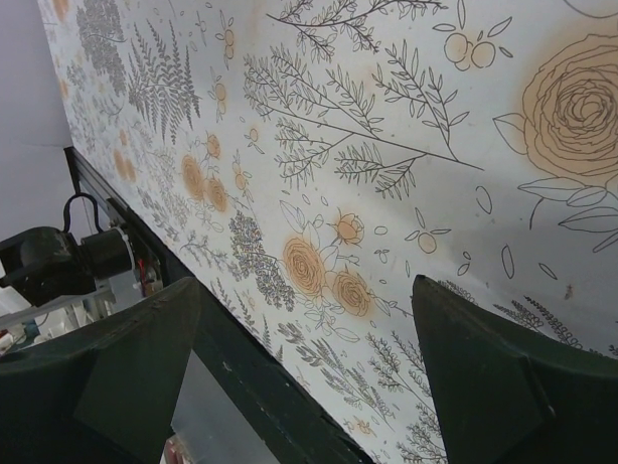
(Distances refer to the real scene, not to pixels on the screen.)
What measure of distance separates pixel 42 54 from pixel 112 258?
0.375 meters

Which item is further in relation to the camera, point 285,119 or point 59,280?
point 59,280

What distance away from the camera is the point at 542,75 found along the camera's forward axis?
11.9 centimetres

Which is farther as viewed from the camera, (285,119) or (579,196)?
(285,119)

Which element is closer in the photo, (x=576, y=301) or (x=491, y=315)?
(x=491, y=315)

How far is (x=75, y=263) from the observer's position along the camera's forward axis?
1.576 feet

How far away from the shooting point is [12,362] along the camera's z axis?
2.71 inches

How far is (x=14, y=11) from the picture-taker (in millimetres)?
583

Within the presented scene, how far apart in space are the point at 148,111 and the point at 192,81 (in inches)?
4.25

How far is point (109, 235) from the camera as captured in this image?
0.521 meters

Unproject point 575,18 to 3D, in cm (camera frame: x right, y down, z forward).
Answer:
(7.4, -5.9, 10.9)

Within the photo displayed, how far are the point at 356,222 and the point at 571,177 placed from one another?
0.098 metres

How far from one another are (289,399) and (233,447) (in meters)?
0.235

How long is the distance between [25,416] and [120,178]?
20.19 inches

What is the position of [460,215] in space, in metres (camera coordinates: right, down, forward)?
(0.059, -0.006, 0.154)

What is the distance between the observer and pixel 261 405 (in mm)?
377

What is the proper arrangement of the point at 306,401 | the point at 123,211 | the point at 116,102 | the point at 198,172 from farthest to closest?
the point at 123,211 → the point at 116,102 → the point at 198,172 → the point at 306,401

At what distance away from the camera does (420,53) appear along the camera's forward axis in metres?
0.147

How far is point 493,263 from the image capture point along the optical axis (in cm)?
15.0

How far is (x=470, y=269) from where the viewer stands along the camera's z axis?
0.158 metres

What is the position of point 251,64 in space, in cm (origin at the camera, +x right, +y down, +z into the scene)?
(-3.3, -9.6, 22.8)

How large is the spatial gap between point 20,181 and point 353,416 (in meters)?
0.717

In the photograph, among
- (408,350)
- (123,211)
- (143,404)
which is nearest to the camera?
(143,404)
